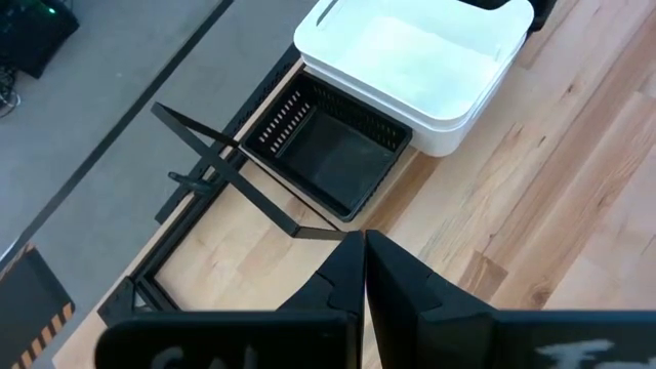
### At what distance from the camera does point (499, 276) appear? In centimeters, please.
36.9 centimeters

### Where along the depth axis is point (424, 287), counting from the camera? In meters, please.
0.067 meters

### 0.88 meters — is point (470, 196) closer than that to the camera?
Yes

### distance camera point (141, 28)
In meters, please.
1.951 meters

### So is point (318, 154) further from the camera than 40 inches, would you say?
No

